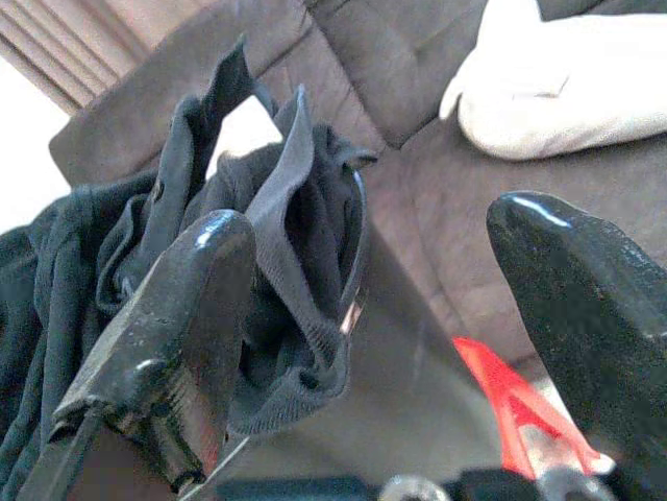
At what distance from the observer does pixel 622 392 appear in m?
0.063

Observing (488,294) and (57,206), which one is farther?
(488,294)

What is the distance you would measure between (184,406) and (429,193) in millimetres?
738

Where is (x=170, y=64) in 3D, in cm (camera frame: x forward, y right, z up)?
(89.3, -34.6, 38.6)

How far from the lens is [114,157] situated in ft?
3.208

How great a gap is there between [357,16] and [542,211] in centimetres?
91.4

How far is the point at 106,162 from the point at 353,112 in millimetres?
588

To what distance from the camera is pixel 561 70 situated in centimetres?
55.1

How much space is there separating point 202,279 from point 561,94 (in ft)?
1.977

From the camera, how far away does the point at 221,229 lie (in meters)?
0.083

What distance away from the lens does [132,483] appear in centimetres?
5.9

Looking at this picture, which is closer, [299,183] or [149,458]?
[149,458]

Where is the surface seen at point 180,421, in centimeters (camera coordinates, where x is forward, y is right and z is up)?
(6.1, -2.2, -2.5)

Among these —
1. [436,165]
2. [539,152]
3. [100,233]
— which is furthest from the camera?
[436,165]

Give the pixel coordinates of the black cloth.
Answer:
(281, 262)

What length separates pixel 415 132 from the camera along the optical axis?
877 mm

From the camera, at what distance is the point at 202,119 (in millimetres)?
231

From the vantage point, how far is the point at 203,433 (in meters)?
0.068
